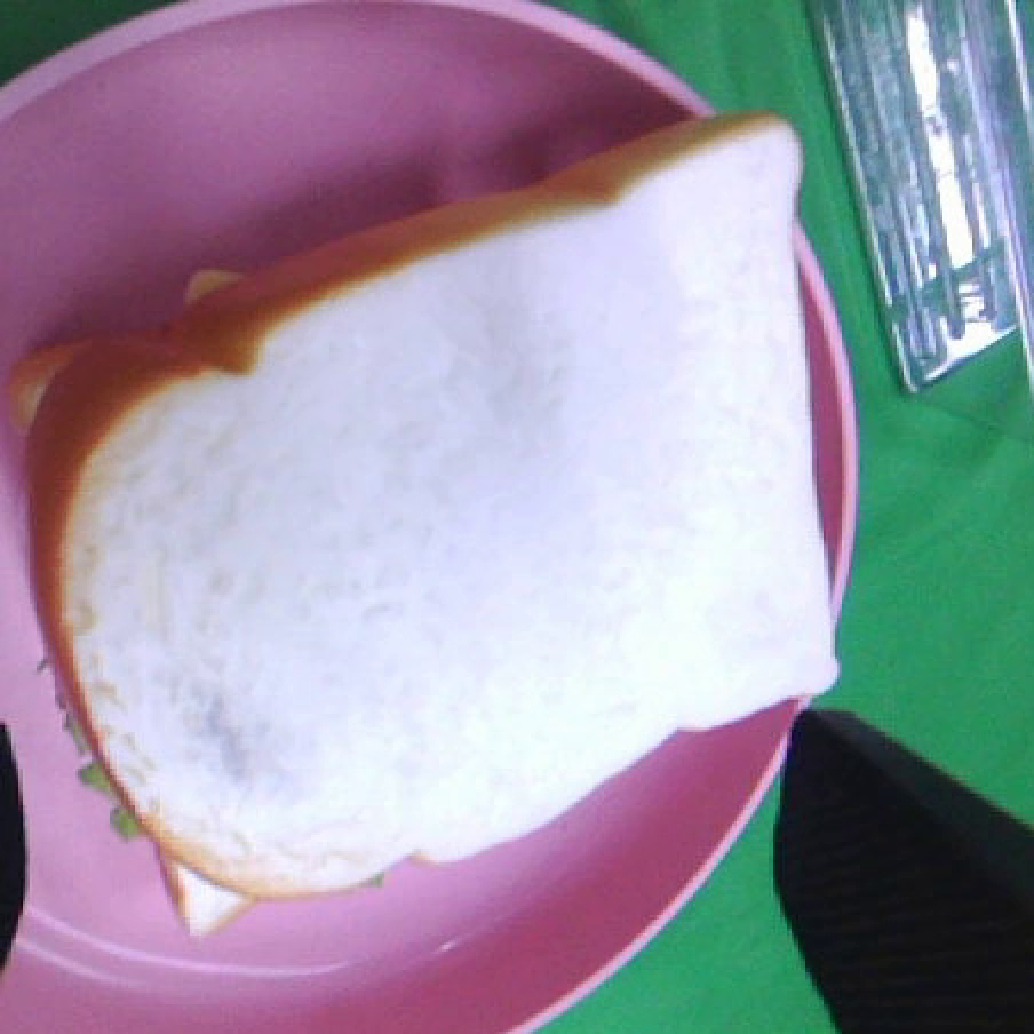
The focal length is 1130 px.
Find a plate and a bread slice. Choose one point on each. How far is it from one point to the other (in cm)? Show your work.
Plate: at (216, 131), depth ≈ 18.2 cm
Bread slice: at (440, 520), depth ≈ 16.6 cm
Difference in the image plane ≈ 7.2 cm
Depth difference = 18.2 - 16.6 = 1.6 cm
Total distance = √(difference in the image plane² + depth difference²) = √(7.2² + 1.6²) = 7.4 cm
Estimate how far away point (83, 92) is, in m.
0.159
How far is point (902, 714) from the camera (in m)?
0.308
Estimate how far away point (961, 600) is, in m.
0.306
